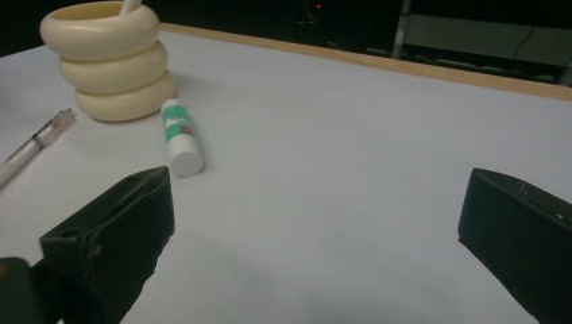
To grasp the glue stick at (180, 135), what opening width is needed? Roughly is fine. Approx. 2cm
